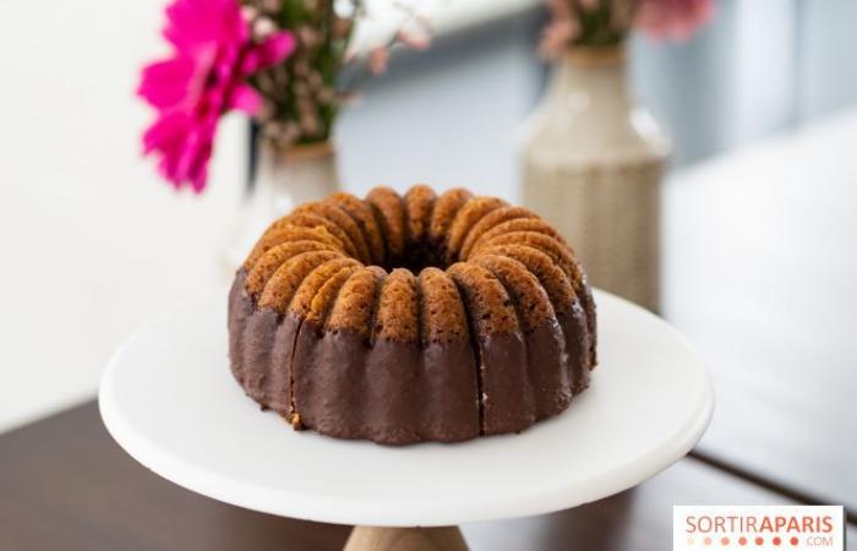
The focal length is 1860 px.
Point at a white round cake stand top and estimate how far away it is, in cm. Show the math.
Location: (418, 479)
Opposite edges: (109, 430), (702, 430)
Size in pixels = 702 - 109 = 593 px
Actual size: about 28.2 cm
Depth = focal length * actual size / size in pixels = 1860 * 28.2 / 593 = 88.5 cm
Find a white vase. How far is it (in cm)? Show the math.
Location: (600, 170)
Opposite edges: (571, 50), (632, 300)
Size in pixels = sqrt((632 - 571)^2 + (300 - 50)^2) = 257 px
Actual size: about 18.7 cm
Depth = focal length * actual size / size in pixels = 1860 * 18.7 / 257 = 135.3 cm
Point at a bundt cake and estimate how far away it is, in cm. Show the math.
Location: (413, 317)
Opposite edges: (229, 314), (593, 321)
Size in pixels = sqrt((593 - 229)^2 + (321 - 314)^2) = 364 px
Actual size: about 17.9 cm
Depth = focal length * actual size / size in pixels = 1860 * 17.9 / 364 = 91.5 cm
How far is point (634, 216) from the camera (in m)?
1.343
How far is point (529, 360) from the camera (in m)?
0.918
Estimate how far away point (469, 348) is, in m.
0.903
